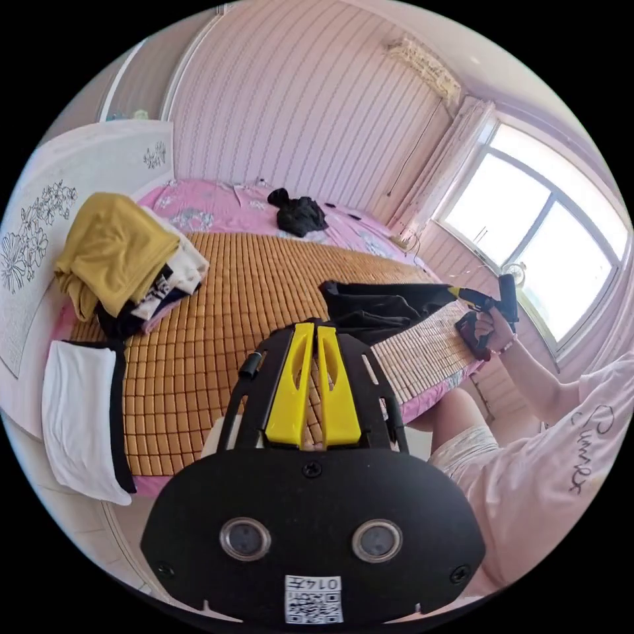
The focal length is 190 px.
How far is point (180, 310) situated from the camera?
49.2 centimetres

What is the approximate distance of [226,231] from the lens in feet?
2.845

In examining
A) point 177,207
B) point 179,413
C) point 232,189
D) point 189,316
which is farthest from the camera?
point 232,189

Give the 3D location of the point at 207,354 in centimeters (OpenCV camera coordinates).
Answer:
(-31.3, 8.4, 45.1)

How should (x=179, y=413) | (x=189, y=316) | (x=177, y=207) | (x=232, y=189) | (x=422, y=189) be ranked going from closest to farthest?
(x=179, y=413), (x=189, y=316), (x=177, y=207), (x=232, y=189), (x=422, y=189)

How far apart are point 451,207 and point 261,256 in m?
2.889

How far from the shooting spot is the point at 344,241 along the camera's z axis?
1265 millimetres

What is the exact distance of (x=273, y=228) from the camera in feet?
3.479

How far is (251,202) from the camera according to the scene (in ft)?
4.146

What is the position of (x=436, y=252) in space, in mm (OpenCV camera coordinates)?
(1572, -959, 2118)

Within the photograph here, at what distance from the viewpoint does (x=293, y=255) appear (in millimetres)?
913

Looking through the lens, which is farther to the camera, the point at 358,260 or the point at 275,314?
the point at 358,260

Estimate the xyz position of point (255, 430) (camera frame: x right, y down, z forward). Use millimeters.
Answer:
(-24, 40, 60)

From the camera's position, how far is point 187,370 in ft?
1.319

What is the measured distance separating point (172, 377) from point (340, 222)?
5.468 ft

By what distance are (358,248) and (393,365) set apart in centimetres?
93.1

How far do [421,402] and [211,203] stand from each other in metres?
1.739

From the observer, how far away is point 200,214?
2.970 ft

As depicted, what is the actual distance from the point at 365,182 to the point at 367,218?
1.710ft

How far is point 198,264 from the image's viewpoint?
50.3 cm

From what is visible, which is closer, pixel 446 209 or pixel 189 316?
pixel 189 316

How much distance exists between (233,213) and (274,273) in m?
0.706

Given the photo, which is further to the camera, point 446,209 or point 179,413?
point 446,209
